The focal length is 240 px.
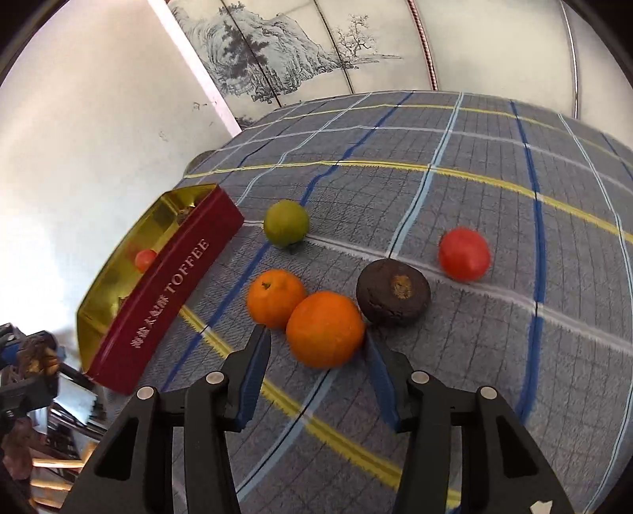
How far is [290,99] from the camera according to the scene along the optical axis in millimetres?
1119

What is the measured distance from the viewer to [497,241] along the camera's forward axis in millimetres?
127

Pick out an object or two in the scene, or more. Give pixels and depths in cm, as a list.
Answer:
- orange (325, 328): 10.2 cm

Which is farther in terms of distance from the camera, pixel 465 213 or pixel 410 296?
pixel 465 213

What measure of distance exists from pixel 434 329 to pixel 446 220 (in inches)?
3.30

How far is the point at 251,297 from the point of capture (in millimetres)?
140

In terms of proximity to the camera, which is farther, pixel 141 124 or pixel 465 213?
pixel 141 124

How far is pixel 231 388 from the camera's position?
72 mm

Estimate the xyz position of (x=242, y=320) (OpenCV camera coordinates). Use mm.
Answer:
(-52, 37, 165)

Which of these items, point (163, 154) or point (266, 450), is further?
point (163, 154)

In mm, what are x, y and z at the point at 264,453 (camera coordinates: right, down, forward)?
(-27, 100, 102)

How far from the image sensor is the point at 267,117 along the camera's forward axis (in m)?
0.58

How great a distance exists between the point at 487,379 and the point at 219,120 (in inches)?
77.97

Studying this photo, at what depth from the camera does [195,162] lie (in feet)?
4.62

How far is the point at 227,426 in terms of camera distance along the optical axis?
0.198 feet

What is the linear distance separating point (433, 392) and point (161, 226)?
0.39 metres

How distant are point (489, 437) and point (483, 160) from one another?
0.769ft

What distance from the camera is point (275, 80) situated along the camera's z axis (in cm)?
104.1
